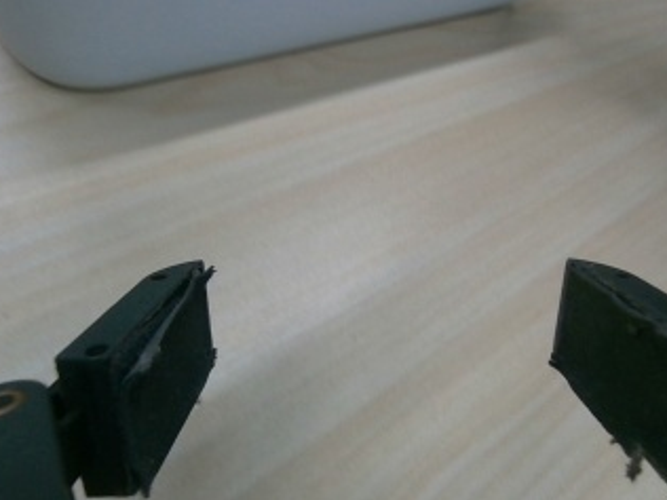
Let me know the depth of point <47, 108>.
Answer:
0.170 m.
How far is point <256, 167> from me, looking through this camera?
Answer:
0.183 m.
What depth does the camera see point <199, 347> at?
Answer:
0.090 m.
